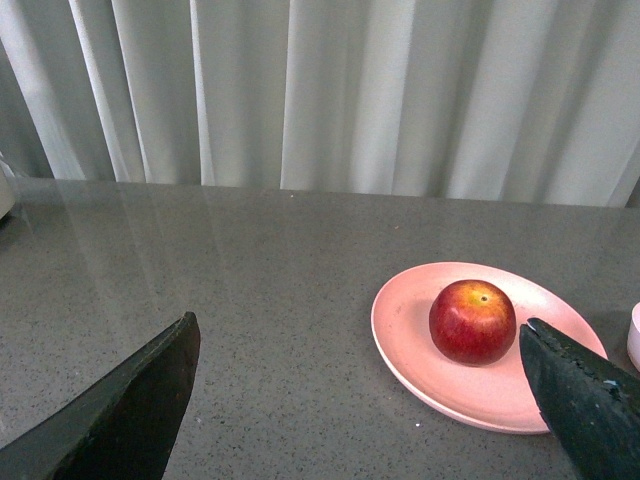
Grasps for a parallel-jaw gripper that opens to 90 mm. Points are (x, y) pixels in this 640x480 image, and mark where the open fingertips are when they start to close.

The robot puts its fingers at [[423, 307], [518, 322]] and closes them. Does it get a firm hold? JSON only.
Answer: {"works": true}

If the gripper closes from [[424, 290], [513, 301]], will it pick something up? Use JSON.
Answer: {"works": false, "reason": "slips"}

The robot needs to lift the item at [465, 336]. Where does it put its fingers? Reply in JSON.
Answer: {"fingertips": [[427, 303], [521, 333]]}

